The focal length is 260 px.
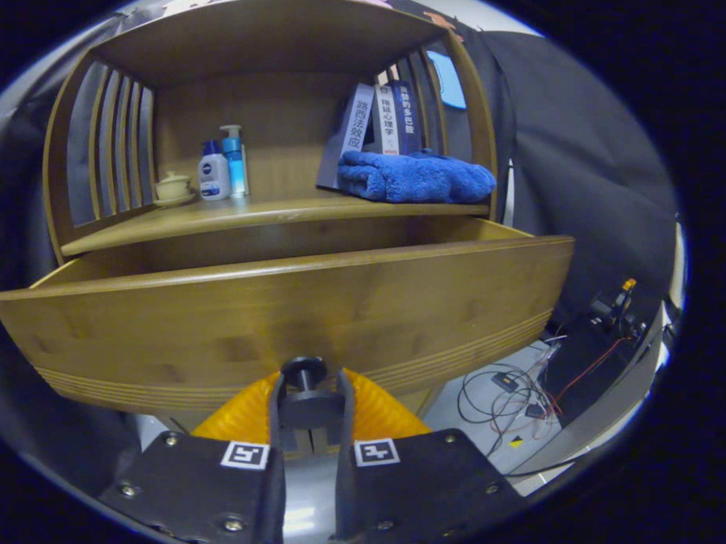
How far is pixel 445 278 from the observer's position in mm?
149

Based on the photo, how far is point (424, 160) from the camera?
0.257m

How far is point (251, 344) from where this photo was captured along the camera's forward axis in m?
0.122

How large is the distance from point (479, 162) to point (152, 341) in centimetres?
39.7

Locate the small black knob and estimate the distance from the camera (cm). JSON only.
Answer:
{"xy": [304, 373], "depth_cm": 12.7}

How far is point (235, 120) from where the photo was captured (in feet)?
1.382

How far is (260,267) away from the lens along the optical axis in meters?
0.114

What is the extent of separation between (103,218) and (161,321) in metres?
0.311

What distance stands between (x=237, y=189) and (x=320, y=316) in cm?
42.4

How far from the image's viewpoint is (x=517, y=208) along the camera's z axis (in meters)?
0.995

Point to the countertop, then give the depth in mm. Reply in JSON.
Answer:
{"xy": [269, 214], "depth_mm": 218}

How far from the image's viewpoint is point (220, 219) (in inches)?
8.04

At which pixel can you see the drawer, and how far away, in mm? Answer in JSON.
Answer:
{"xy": [284, 315], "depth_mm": 122}

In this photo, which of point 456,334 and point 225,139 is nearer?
point 456,334

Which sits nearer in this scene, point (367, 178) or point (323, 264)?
point (323, 264)

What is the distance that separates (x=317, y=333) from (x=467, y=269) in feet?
0.326

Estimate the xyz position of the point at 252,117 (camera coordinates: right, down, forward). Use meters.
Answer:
(-0.221, -0.397, 0.433)

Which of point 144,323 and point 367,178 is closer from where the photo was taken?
point 144,323

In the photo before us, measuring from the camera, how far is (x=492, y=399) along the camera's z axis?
82.0cm

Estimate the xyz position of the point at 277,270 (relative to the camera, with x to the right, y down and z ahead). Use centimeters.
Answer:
(-3.9, -0.1, 11.4)
